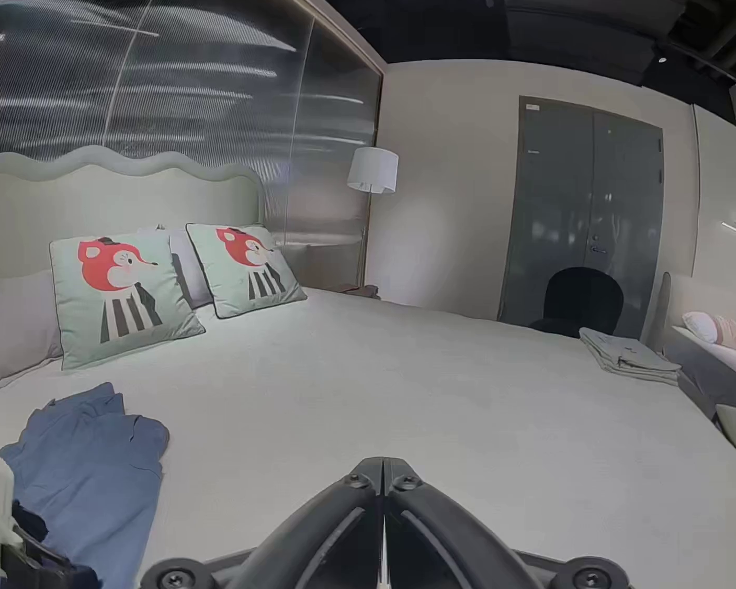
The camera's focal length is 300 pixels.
Input: Straight-line distance, the surface at column 637, row 394 to the dark chair at column 583, row 299? Round it. Write numbers in words.
Output: One hundred twelve centimetres
Input: Tell me the distance from the viewpoint to the folded grey cloth at column 627, row 356. Round it. Write numbers in words.
Output: Sixty-six centimetres
Input: The surface at column 255, row 530 or the surface at column 593, row 387: which one is nearer the camera?
Output: The surface at column 255, row 530
Input: Give me the depth of the surface at column 302, row 226. Round it. Write numbers in words.
Output: Two hundred seven centimetres
Input: How much distance separates the camera from the dark chair at column 583, row 299? Round it. Write numbers in words.
Output: One hundred forty-four centimetres
